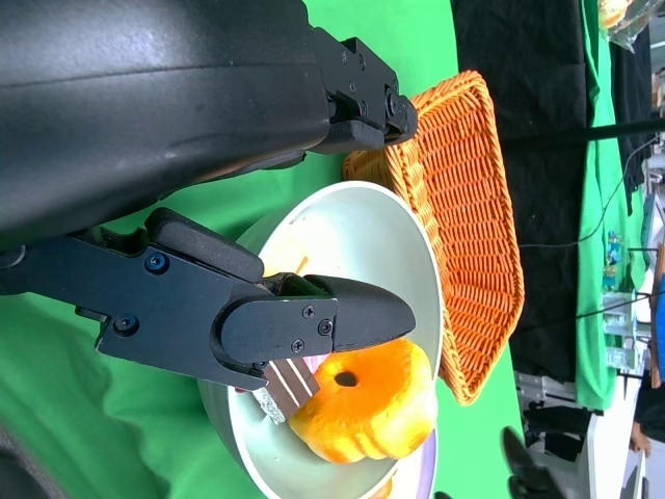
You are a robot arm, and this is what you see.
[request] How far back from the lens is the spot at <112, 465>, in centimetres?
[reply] 24.5 centimetres.
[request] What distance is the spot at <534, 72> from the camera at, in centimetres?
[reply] 77.6 centimetres.
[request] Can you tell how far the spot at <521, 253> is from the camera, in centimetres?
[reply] 92.8 centimetres.
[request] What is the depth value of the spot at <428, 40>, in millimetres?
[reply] 483 millimetres.
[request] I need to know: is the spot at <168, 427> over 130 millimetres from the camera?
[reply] Yes.
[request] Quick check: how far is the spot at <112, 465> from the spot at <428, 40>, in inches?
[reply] 20.2 inches.
